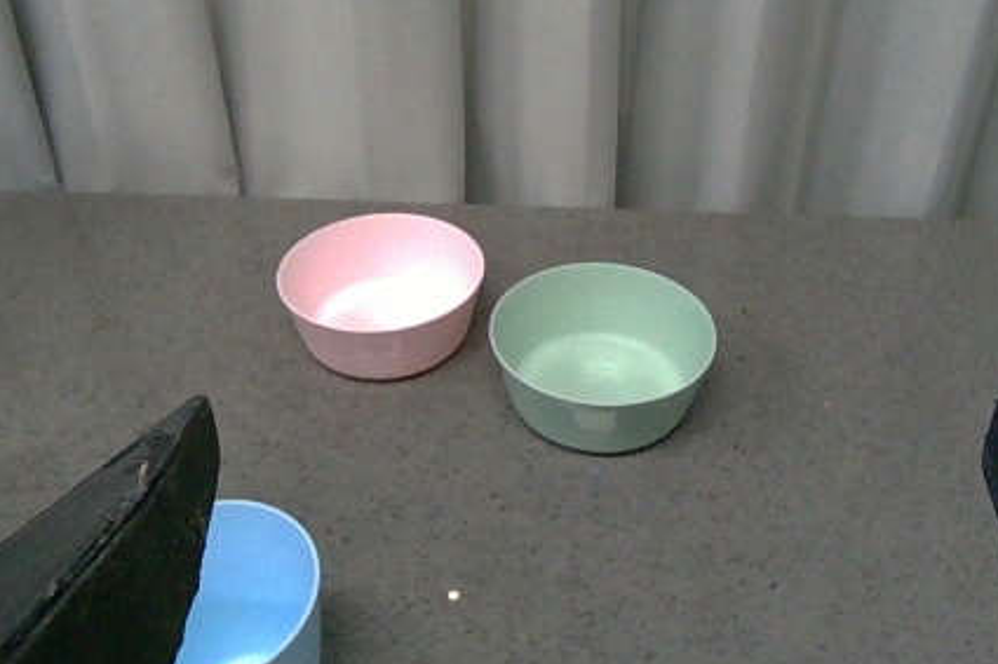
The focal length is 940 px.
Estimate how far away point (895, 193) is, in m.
0.71
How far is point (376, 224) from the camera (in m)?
0.60
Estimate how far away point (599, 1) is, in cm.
62.8
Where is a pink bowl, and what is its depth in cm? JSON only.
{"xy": [376, 289], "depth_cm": 59.9}
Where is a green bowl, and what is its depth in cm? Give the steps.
Pixel: (602, 343)
Endpoints: (499, 357), (712, 357)
Size in the image = 712 - 499 = 213 px
True size ≈ 11.5 cm
Distance from the camera = focal length * true size / size in the image = 940 * 11.5 / 213 = 50.8 cm
